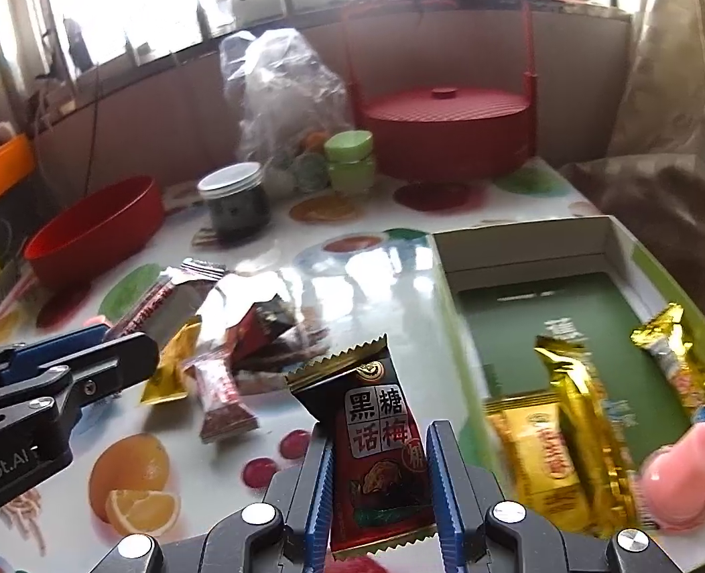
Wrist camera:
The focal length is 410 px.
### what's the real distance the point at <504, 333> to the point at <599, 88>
0.604 meters

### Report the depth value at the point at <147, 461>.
0.213 meters

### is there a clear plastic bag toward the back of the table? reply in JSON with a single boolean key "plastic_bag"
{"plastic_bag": true}

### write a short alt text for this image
A gripper holds a wrapped candy over a table with a fruit-print cover, with more snacks, jars and an open box around it.

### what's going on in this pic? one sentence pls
A robot gripper is holding a small wrapped snack above a cluttered table, with loose wrapped snacks on the left and an open box containing gold packets on the right.

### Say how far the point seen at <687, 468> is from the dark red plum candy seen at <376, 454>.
0.136 meters

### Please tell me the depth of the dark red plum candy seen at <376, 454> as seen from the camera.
0.104 meters

